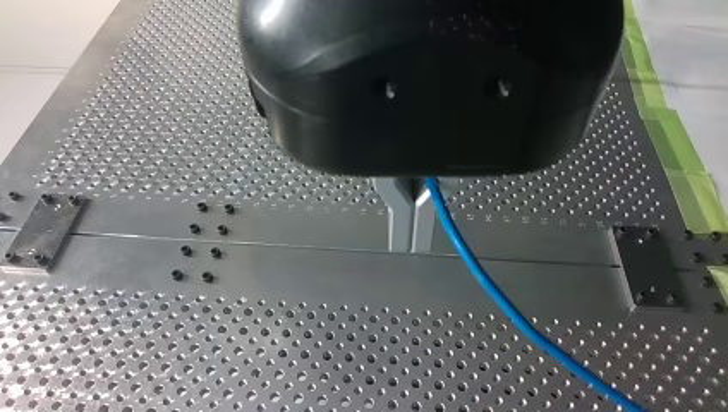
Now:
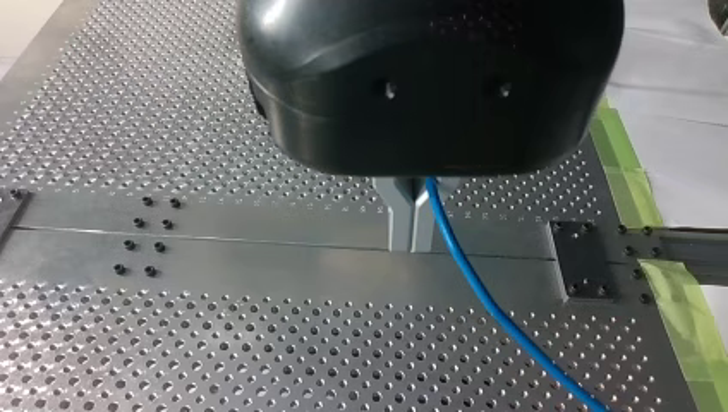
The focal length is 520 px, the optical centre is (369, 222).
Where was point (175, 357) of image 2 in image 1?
[235, 364]
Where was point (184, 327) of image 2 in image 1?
[242, 333]
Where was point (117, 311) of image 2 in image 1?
[176, 317]
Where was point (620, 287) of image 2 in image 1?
[690, 295]
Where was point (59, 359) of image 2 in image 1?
[120, 365]
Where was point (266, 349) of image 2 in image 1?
[325, 356]
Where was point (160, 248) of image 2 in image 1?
[217, 253]
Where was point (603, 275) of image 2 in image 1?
[671, 283]
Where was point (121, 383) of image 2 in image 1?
[181, 390]
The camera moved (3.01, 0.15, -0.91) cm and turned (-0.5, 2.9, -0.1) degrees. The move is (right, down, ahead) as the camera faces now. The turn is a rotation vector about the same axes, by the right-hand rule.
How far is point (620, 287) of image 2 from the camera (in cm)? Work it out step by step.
Match in image 1: (690, 295)
Lens distortion: small
With the camera's turn undone = (690, 295) rotated by (0.5, -2.9, 0.1) degrees = (654, 289)
Shift in x = 654 - 620 = 34 px
Pixels from centre = 654 - 369 = 285 px
Depth = (focal length · move right - pixels from centre · move ahead) / shift = (520 · 3.01 - 285 · (-0.91)) / 34 = (1565.2 - (-259.35)) / 34 = 1824.55 / 34 = 53.7 cm
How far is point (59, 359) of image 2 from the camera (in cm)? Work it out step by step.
Match in image 1: (120, 365)
Lens distortion: small
With the camera's turn undone = (120, 365) rotated by (0.5, -2.9, 0.1) degrees = (87, 363)
Shift in x = 87 - 59 = 28 px
Pixels from centre = 87 - 369 = -282 px
Depth = (focal length · move right - pixels from centre · move ahead) / shift = (520 · 3.01 - (-282) · (-0.91)) / 28 = (1565.2 - 256.62) / 28 = 1308.58 / 28 = 46.7 cm
